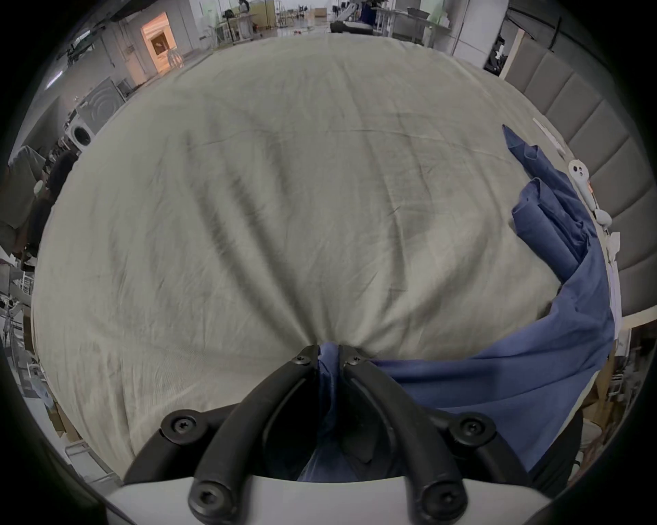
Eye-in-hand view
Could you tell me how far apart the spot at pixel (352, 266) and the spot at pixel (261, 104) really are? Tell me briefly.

Roughly 191 mm in a straight line.

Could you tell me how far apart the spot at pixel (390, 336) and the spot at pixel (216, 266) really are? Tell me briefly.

Roughly 101 mm in a straight line.

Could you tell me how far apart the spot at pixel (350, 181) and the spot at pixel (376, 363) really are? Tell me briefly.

Roughly 108 mm in a straight line.

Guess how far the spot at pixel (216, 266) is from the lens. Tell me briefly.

Close to 98 mm.

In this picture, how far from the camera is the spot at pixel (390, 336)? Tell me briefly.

91 mm from the camera.

